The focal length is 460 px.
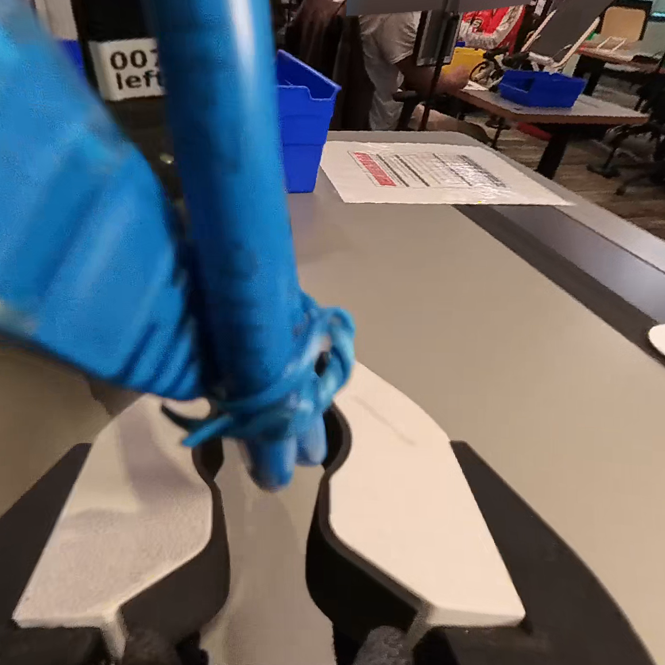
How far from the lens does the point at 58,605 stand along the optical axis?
0.06 meters

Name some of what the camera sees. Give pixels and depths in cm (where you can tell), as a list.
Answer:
- laminated sheet (435, 173): 64.9 cm
- blue bin (301, 119): 47.9 cm
- thin blue tie (298, 376)

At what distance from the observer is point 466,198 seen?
0.59 metres

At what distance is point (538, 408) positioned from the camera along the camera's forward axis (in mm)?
300

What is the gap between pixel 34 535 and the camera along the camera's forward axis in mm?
65

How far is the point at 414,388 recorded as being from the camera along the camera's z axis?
0.972ft

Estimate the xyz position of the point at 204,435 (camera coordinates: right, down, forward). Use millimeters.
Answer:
(-22, 18, 76)

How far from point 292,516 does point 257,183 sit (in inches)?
7.18

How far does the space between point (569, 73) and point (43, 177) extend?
6262 millimetres

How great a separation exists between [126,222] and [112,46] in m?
0.20

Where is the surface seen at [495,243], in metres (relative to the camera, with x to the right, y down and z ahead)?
(0.154, -0.081, 0.494)

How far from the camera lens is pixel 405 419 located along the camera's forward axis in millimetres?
102

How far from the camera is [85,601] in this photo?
5.6 cm

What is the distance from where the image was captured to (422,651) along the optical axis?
0.06 meters
